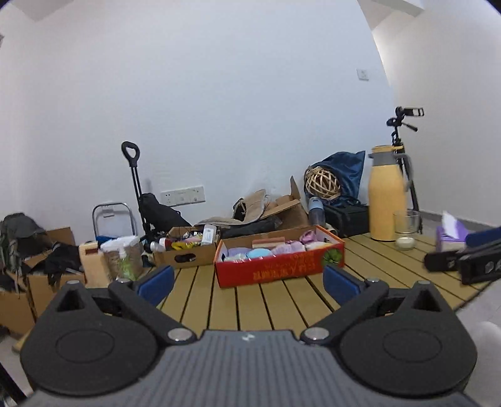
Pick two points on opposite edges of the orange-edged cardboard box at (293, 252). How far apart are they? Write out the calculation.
True span ~ 32.0 cm
Edges: (214, 265), (344, 245)
Span in the image = sqrt((344 - 214)**2 + (265 - 245)**2) = 132 px
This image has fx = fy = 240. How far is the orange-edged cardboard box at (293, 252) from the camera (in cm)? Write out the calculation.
Depth = focal length * true span / span in the image = 240 * 32.0 / 132 = 58.2 cm
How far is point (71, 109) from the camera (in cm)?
112.4
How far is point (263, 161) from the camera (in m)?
1.29
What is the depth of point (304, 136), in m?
1.29
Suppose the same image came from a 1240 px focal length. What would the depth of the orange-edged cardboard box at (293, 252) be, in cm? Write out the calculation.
Depth = focal length * true span / span in the image = 1240 * 32.0 / 132 = 300.6 cm
